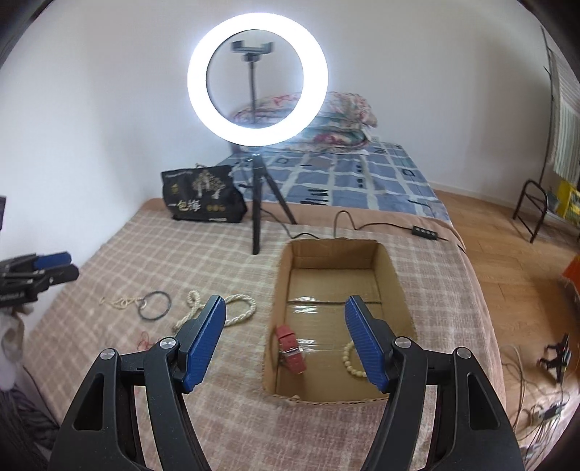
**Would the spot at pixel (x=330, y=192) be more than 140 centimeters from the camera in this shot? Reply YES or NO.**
NO

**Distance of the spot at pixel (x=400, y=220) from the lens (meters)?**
0.512 meters from the camera.

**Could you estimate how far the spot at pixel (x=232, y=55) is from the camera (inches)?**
That's 36.6 inches.

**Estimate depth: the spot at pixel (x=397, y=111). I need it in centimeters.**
Looks like 117.7 centimeters.

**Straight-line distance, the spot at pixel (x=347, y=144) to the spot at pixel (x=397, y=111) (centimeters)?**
About 60.4 centimeters, straight-line.

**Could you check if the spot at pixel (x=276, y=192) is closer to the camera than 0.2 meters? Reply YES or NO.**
NO

